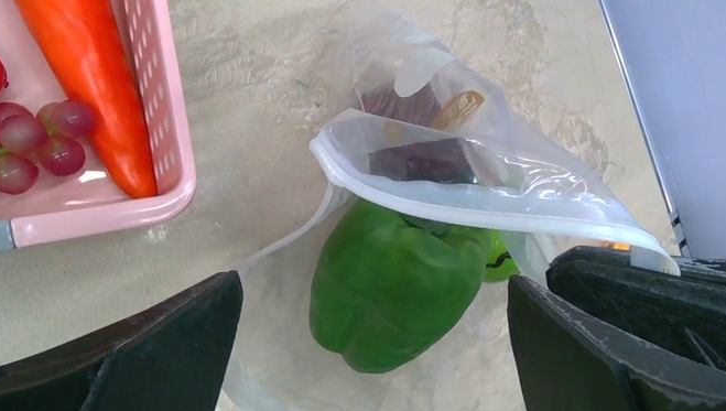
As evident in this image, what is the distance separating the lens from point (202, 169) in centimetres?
29.1

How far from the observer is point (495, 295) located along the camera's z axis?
388 mm

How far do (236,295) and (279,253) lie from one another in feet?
0.533

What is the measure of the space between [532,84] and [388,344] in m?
0.315

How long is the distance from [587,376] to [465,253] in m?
0.114

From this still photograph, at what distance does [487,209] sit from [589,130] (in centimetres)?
40.3

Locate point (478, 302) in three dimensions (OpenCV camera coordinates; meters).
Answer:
(0.094, 0.078, 0.379)

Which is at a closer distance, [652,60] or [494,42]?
[494,42]

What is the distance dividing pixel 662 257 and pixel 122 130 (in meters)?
0.243

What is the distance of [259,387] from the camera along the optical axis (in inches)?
11.62

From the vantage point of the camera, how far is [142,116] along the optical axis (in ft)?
0.846

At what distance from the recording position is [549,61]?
1.460 feet

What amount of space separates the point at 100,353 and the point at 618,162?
1.678 ft

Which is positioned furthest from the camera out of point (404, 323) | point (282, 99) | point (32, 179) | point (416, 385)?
point (416, 385)

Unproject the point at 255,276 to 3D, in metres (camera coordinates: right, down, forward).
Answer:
(-0.066, 0.044, 0.300)

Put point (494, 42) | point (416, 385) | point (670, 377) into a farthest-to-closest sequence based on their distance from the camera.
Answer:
point (494, 42), point (416, 385), point (670, 377)

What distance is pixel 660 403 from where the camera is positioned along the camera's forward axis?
0.061m

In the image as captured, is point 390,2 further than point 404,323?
Yes

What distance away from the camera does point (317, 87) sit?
0.331 m

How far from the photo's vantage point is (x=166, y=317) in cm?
10.5

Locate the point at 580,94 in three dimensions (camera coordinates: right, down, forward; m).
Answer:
(0.219, -0.112, 0.462)

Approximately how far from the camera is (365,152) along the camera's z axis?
0.143m
